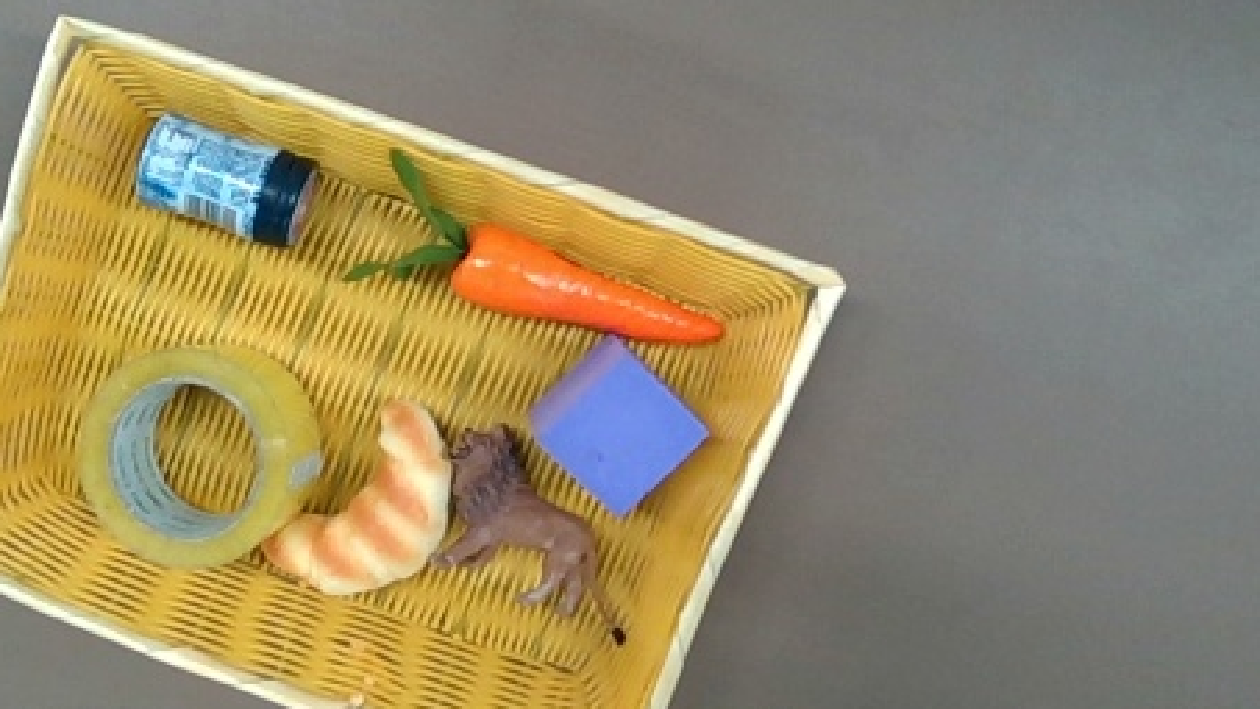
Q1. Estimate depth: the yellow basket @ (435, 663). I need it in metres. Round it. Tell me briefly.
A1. The distance between the lens and the yellow basket @ (435, 663) is 0.58 m.

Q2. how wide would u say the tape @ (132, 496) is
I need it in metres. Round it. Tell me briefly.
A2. The tape @ (132, 496) measures 0.12 m across.

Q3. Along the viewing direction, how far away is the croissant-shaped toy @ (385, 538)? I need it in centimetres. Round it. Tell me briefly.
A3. The croissant-shaped toy @ (385, 538) sits 56 cm from the camera.

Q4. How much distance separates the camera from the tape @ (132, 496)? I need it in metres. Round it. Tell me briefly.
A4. From the lens, the tape @ (132, 496) is about 0.54 m away.

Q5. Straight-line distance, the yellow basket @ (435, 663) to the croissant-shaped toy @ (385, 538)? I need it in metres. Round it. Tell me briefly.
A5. The straight-line distance between the yellow basket @ (435, 663) and the croissant-shaped toy @ (385, 538) is 0.08 m.

